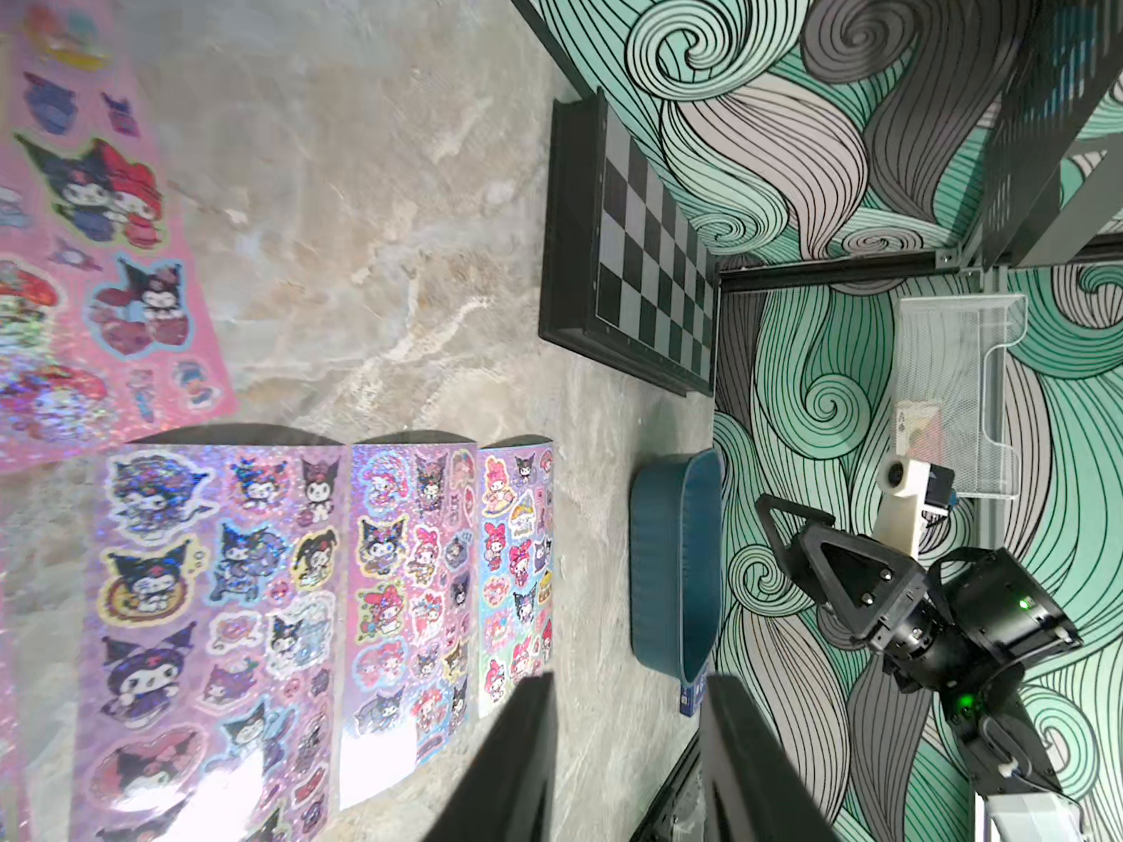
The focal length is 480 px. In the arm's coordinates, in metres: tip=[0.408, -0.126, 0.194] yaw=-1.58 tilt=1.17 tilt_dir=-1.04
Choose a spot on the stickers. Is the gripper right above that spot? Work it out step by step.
Stickers: at (213, 616)
Where the gripper would land: (179, 576)
Gap right in the image ~ 0.010 m
Gap up in the image ~ -0.017 m
Image right, in the arm's axes = (cos(yaw), sin(yaw)) = (cos(-1.58), sin(-1.58)) = (-0.009, -1.000)
Image up, in the arm's axes = (-sin(yaw), cos(yaw)) = (1.000, -0.009)
Move = gap right * image right + gap up * image up = 0.010 * (-0.009, -1.000) + (-0.017) * (1.000, -0.009) = (-0.017, -0.010) m
Goal = tip + move = (0.408, -0.126) + (-0.017, -0.010) = (0.391, -0.136) m
Distance to move = sqrt((-0.017)**2 + (-0.010)**2) = 0.01972 m
Lined up (within 0.02 m)? 0.01972 < 0.02, so yes
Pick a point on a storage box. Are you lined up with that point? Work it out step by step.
Storage box: at (660, 563)
Where the gripper would land: (179, 576)
Gap right in the image ~ 0.385 m
Gap up in the image ~ -0.077 m, ignoring height (the point only appears above the landing spot because of the viewpoint)
Image right, in the arm's axes = (cos(yaw), sin(yaw)) = (cos(-1.58), sin(-1.58)) = (-0.009, -1.000)
Image up, in the arm's axes = (-sin(yaw), cos(yaw)) = (1.000, -0.009)
Move = gap right * image right + gap up * image up = 0.385 * (-0.009, -1.000) + (-0.077) * (1.000, -0.009) = (-0.080, -0.384) m
Goal = tip + move = (0.408, -0.126) + (-0.080, -0.384) = (0.328, -0.510) m
Distance to move = sqrt((-0.080)**2 + (-0.384)**2) = 0.392 m
Lined up (within 0.02 m)? 0.392 >= 0.02, so no
